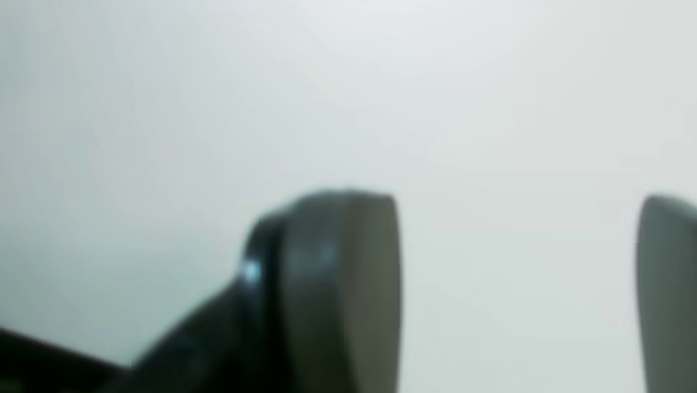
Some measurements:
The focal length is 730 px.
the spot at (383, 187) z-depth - 207 mm
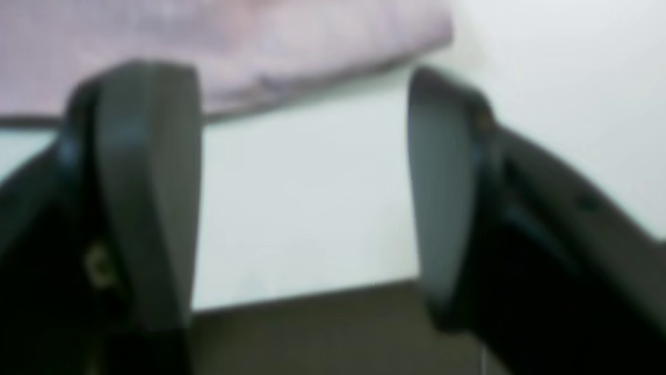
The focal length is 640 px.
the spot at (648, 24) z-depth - 212 mm
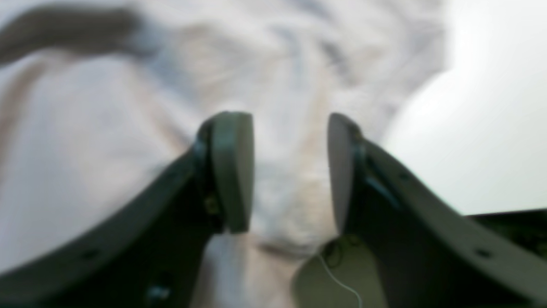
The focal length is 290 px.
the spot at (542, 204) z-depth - 182 mm
